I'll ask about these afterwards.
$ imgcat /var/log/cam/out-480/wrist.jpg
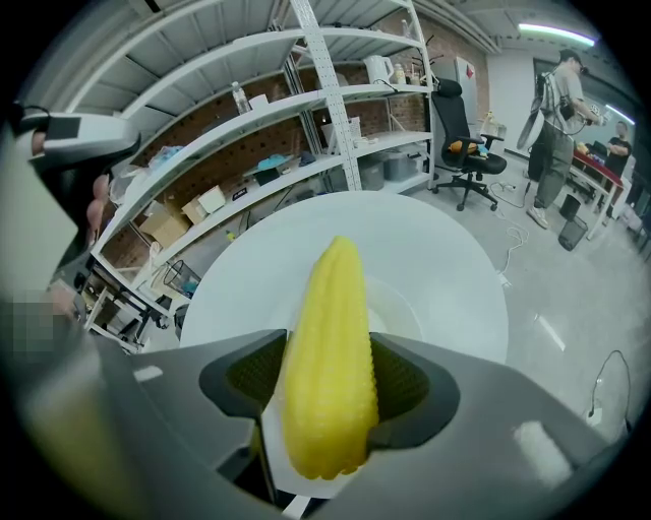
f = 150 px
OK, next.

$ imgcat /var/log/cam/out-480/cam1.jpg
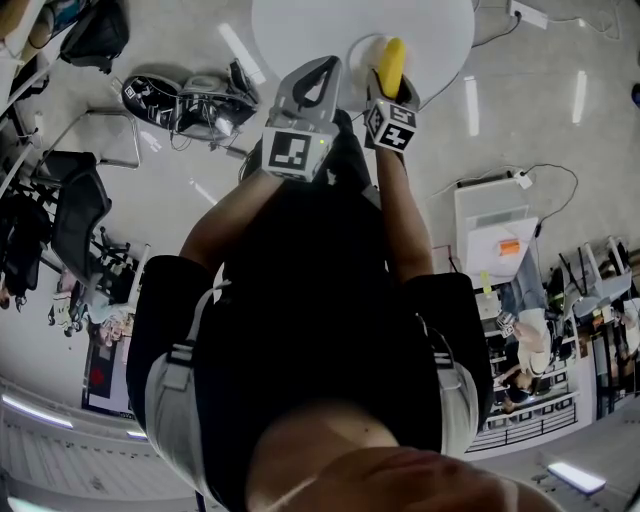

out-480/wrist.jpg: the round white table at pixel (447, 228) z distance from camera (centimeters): 19.0
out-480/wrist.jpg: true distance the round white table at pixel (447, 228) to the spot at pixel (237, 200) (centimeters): 100.7
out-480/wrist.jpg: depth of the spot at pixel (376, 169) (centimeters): 108.6
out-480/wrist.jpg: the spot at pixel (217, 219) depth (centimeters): 79.2
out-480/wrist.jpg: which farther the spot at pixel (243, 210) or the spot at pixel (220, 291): spot at pixel (243, 210)
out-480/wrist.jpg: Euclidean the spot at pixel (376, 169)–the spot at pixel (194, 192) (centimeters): 159.8
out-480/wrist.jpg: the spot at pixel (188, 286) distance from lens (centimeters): 90.8
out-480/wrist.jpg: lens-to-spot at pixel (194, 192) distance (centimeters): 107.5
